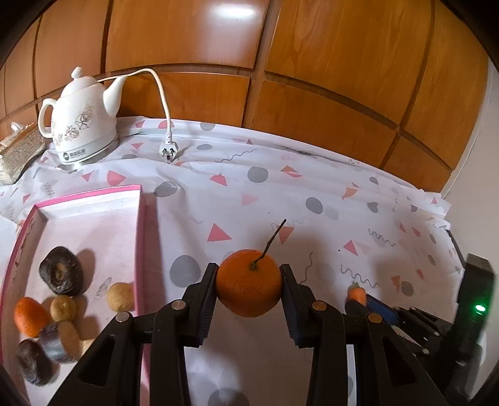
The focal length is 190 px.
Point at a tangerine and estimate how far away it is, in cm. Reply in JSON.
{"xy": [246, 291], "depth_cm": 9.2}
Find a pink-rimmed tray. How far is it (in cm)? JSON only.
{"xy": [99, 224], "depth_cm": 17.7}
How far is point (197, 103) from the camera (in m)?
0.358
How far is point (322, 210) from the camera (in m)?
0.286
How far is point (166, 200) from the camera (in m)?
0.218
